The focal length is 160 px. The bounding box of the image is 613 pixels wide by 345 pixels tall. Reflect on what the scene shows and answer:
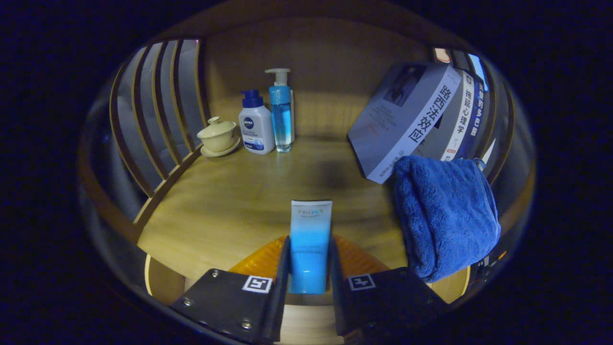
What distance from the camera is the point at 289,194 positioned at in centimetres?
21.4

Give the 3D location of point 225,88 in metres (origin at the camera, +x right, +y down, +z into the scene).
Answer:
(-0.197, -0.238, 0.263)

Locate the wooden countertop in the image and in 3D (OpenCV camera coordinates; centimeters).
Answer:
(239,201), at (-9.8, 3.5, 20.0)

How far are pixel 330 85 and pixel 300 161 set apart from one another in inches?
7.76

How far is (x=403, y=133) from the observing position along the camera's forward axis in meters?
0.171

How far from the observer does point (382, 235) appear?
161 mm

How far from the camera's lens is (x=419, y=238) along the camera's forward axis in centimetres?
11.8

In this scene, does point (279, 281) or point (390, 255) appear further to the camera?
point (390, 255)

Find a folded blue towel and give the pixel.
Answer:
(445, 215)

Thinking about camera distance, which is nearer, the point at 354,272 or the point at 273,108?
the point at 354,272

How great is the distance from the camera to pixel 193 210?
0.581 feet

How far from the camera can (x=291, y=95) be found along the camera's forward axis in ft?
0.877

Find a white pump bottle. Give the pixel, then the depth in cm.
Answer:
[256,124], 24.5 cm

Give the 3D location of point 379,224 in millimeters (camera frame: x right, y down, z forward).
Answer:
(86, 64, 175)

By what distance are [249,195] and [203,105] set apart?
0.949 feet

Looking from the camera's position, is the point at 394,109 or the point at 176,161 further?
the point at 176,161

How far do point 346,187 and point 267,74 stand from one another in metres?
0.303

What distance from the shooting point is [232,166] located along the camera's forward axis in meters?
0.264

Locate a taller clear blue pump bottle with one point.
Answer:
(281, 112)

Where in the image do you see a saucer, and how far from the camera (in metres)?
(221, 153), 0.274 metres

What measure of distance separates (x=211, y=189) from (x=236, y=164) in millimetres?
75

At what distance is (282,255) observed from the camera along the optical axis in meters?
0.103

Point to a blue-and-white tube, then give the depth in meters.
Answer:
(311, 239), 0.132 meters
